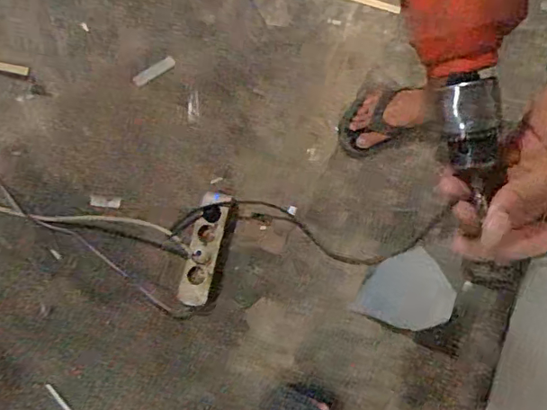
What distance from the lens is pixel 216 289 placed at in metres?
1.10

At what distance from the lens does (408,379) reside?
1036 mm

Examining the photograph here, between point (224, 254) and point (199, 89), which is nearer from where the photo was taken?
point (224, 254)

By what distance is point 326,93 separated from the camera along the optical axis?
1.17 m

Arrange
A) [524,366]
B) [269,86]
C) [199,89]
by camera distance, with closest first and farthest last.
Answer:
[524,366]
[269,86]
[199,89]

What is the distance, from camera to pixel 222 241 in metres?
1.12

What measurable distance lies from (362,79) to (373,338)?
588 millimetres

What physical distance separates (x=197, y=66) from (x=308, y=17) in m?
0.31

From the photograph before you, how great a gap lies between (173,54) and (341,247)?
65.0 centimetres

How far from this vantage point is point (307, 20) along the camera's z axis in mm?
1201

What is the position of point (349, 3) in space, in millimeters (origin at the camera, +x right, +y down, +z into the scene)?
(184, -490, 1210)

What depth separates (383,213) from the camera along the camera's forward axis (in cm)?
111.0

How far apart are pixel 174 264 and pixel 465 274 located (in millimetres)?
623

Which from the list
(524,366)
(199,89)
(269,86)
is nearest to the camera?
(524,366)

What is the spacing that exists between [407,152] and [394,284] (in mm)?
297

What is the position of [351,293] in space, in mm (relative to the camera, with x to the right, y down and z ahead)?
(169, 192, 1082)

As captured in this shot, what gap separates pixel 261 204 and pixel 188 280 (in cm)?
22.9

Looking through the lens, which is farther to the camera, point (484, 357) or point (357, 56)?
point (357, 56)

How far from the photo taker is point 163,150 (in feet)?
4.11

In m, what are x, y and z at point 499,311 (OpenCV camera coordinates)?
(0.484, 0.228, 1.050)

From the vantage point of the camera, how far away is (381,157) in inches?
44.39

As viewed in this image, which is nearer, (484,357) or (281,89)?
(484,357)

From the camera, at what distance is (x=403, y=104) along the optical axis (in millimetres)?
1139
